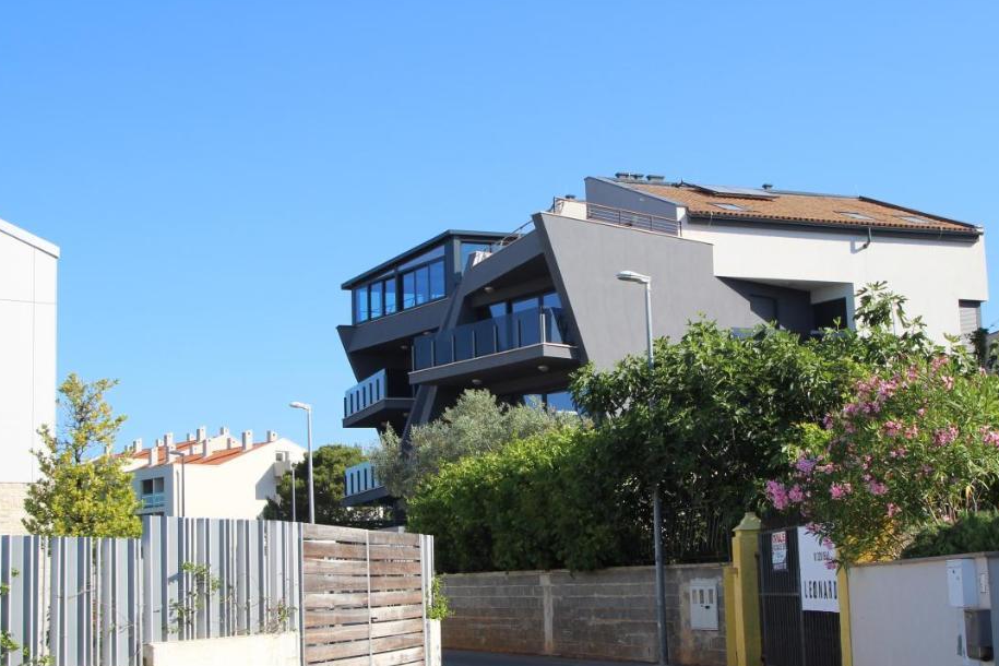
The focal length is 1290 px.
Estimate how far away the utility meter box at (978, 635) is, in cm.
896.1
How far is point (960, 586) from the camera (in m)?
9.234
